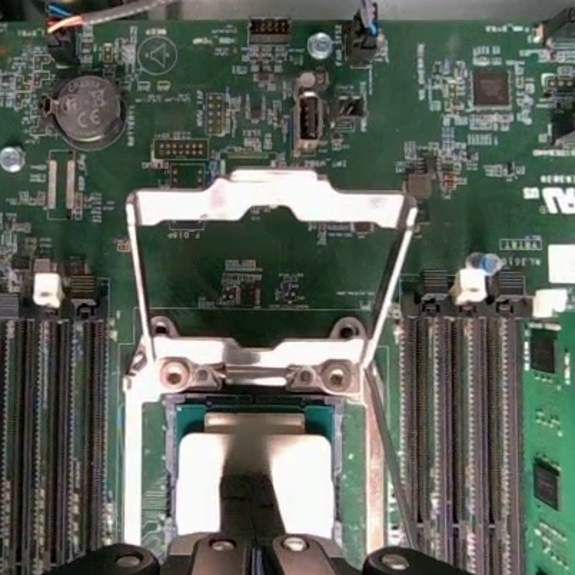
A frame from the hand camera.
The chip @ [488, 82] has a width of 1.1 centimeters.
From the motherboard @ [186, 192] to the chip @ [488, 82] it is 11.3 centimeters.
